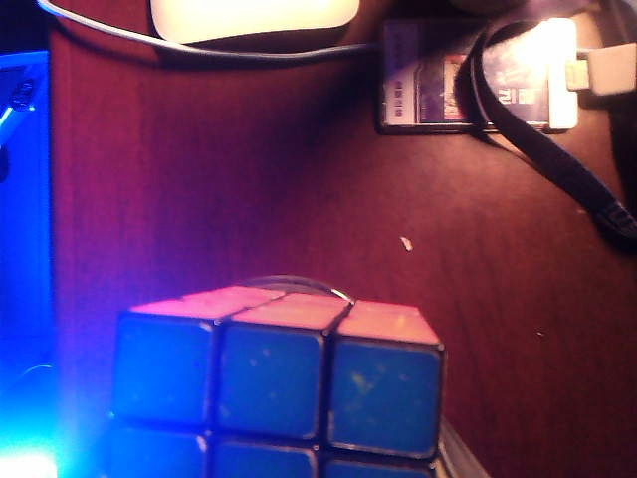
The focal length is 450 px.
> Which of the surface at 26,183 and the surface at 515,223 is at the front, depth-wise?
surface at 515,223
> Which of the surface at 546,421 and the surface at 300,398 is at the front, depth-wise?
surface at 300,398
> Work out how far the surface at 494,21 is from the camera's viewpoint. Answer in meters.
0.241
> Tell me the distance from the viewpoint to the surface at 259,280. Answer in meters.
0.238
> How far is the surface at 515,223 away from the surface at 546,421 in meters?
0.102
